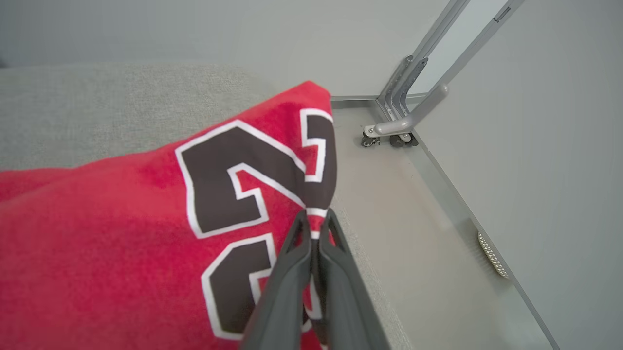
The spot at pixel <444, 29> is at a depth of 0.590 metres.
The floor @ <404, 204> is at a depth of 0.736 metres.
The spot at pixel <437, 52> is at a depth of 0.674 metres.
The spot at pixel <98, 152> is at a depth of 0.189 metres.
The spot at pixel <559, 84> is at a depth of 0.404 metres.
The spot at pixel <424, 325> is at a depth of 0.580 metres.
